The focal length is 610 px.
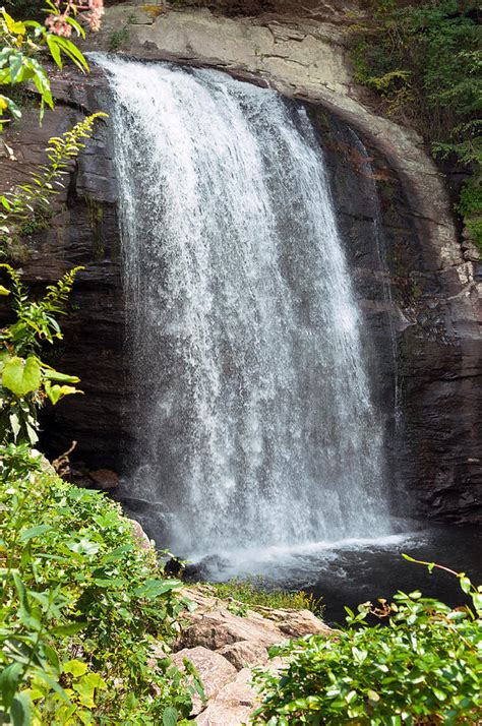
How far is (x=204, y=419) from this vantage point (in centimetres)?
970

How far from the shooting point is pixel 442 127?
1434 cm

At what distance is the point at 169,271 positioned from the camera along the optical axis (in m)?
9.77

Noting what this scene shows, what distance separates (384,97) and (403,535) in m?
10.5

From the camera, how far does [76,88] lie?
9.75 m

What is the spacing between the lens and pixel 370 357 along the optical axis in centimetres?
1155

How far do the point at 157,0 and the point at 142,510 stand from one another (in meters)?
12.2

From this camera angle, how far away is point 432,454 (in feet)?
38.8

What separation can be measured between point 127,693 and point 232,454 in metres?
7.44

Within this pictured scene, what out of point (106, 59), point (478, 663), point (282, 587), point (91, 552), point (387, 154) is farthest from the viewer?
point (387, 154)

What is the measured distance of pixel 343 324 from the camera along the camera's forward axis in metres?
11.5

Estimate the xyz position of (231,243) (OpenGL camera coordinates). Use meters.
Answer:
(-0.17, 2.05, -10.52)

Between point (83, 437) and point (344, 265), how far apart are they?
229 inches

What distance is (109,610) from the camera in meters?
2.28

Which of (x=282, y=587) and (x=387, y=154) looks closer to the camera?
(x=282, y=587)

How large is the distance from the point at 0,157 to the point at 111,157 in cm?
175

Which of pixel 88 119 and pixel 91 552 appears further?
pixel 88 119

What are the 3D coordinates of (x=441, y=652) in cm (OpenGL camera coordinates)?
(58, -84, -177)

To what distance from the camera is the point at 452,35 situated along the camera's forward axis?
14742 millimetres

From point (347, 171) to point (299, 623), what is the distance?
385 inches

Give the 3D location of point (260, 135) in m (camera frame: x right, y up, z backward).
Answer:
(0.38, 4.37, -11.80)

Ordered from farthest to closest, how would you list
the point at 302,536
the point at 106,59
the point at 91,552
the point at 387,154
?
1. the point at 387,154
2. the point at 106,59
3. the point at 302,536
4. the point at 91,552

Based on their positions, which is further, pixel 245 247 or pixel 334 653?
pixel 245 247
